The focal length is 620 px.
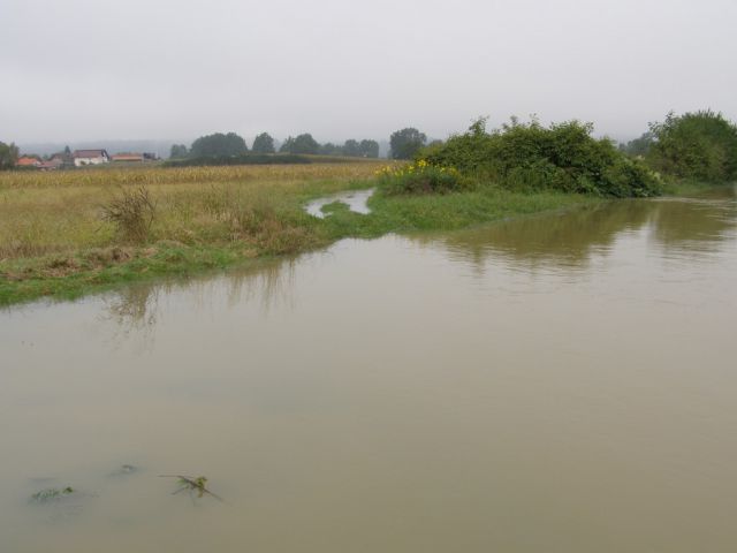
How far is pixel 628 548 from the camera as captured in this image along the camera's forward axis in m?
3.31

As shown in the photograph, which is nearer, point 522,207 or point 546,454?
point 546,454

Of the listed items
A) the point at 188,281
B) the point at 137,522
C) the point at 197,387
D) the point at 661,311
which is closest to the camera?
the point at 137,522

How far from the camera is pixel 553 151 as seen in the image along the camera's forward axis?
81.4 ft

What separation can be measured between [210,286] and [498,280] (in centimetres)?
437

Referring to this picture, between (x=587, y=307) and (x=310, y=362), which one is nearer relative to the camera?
(x=310, y=362)

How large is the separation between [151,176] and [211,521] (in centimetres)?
3060

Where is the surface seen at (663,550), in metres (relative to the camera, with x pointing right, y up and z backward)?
(1.58, -1.46, -3.29)

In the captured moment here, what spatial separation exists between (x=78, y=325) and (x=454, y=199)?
13.5 m

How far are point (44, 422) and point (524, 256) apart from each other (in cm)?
893

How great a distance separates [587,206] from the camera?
73.1ft

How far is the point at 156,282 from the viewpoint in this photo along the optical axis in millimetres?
9383

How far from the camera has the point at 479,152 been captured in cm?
2517

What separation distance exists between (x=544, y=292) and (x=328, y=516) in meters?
5.91

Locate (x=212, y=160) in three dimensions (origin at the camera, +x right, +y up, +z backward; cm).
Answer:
(-1499, 1112, -5922)

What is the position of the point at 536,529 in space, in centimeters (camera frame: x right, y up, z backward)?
(94, -142, -347)

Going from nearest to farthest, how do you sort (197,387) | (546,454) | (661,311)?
(546,454) → (197,387) → (661,311)

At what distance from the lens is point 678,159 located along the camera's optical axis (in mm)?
35219

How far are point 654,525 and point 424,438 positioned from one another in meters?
1.60

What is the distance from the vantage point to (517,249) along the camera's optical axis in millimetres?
12555

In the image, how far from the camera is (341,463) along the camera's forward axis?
4.18 metres

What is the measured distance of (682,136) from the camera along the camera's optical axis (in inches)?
1410

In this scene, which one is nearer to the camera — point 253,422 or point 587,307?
point 253,422
